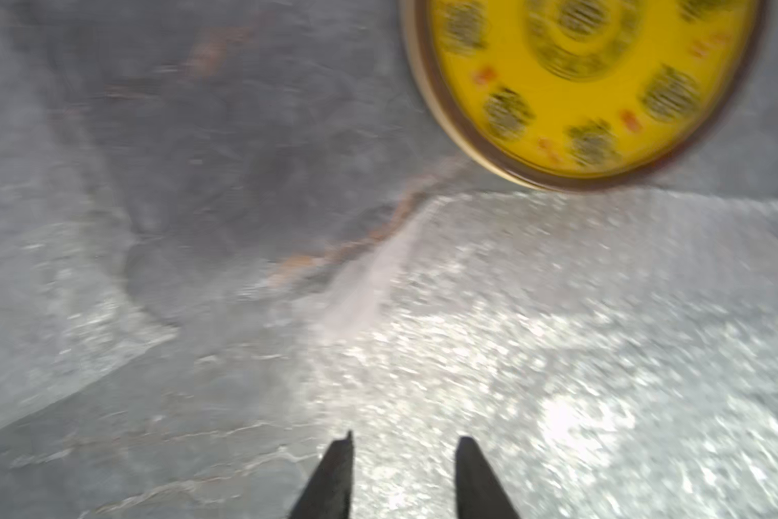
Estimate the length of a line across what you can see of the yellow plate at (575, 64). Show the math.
True size ≈ 14.6 cm
Opposite edges: (415, 74), (739, 74)
Apparent size = 739 - 415 = 324 px
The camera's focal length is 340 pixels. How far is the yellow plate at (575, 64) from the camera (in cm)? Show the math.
Distance = focal length · true size / apparent size = 340 · 14.6 / 324 = 15.3 cm
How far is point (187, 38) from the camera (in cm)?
16.2
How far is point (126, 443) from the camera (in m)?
0.188
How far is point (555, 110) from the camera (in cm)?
15.9
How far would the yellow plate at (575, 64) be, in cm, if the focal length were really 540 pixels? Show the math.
Distance = focal length · true size / apparent size = 540 · 14.6 / 324 = 24.3 cm
